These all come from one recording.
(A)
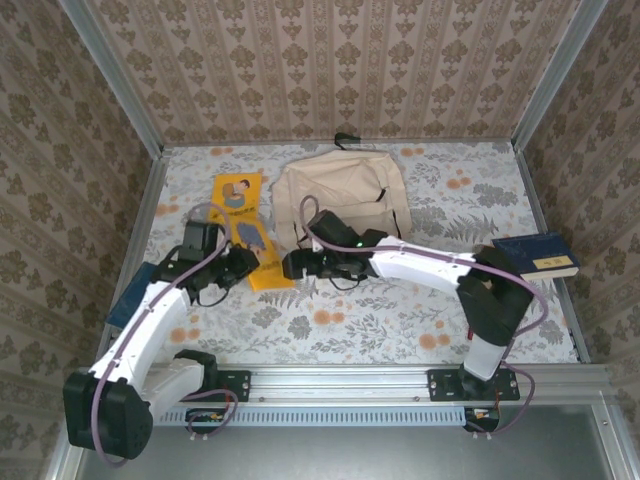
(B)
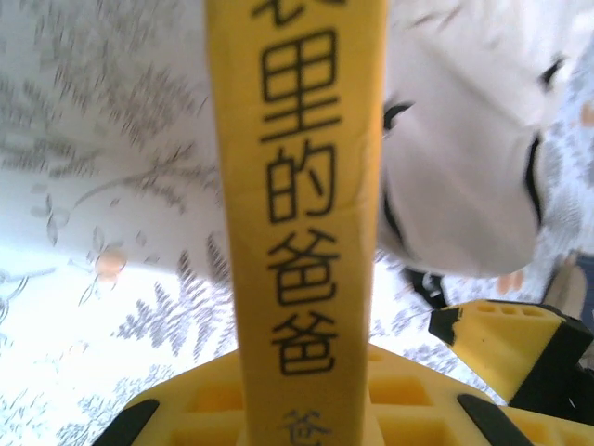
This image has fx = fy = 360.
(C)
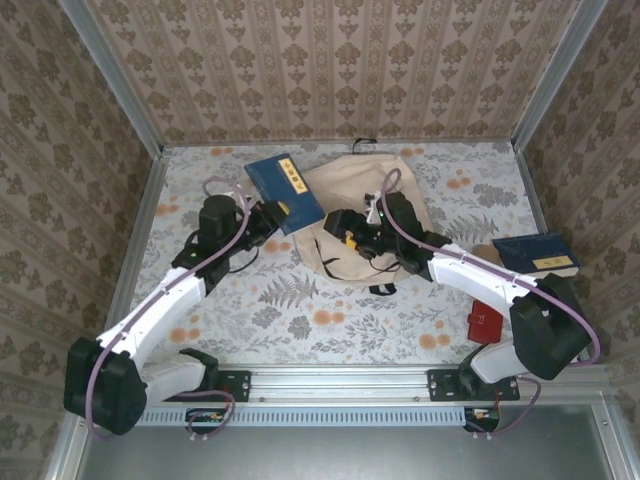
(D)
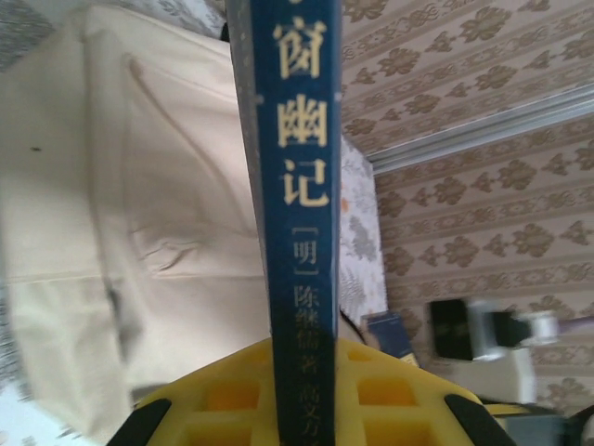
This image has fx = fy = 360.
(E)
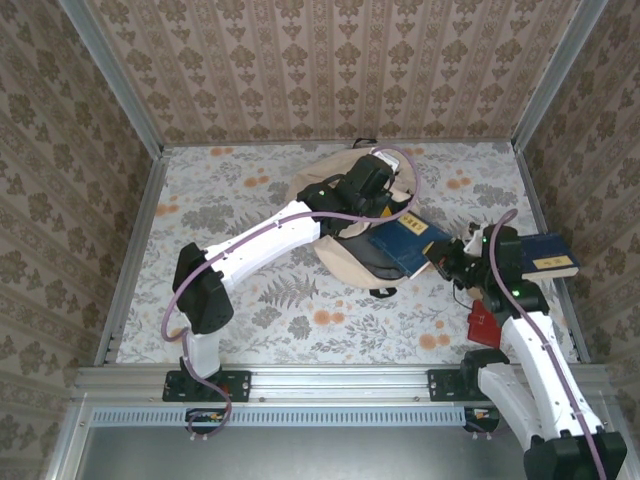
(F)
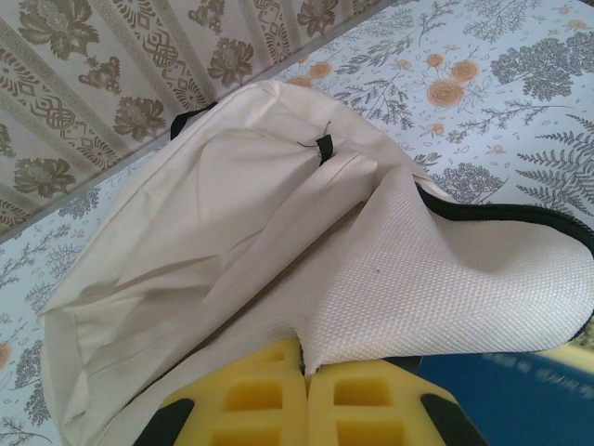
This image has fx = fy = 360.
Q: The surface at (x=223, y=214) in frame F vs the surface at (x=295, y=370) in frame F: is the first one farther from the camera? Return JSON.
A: {"value": true}
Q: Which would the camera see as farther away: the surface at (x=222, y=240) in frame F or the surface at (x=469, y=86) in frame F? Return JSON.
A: {"value": "surface at (x=469, y=86) in frame F"}
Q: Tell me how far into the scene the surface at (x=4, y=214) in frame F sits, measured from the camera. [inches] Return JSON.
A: {"value_in": 18.2}
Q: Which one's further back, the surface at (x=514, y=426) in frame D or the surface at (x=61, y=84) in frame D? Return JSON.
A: {"value": "surface at (x=61, y=84) in frame D"}
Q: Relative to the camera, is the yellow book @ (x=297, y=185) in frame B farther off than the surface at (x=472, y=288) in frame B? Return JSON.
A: {"value": false}
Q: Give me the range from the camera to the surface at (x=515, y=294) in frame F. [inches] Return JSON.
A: {"value_in": 3.0}
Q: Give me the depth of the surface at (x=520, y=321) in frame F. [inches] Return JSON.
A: {"value_in": 3.0}
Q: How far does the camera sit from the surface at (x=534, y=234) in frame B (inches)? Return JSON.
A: {"value_in": 14.6}
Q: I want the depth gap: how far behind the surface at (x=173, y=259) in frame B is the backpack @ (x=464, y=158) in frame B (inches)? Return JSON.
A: {"value_in": 4.8}
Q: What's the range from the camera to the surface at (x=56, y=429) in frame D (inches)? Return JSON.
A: {"value_in": 9.0}
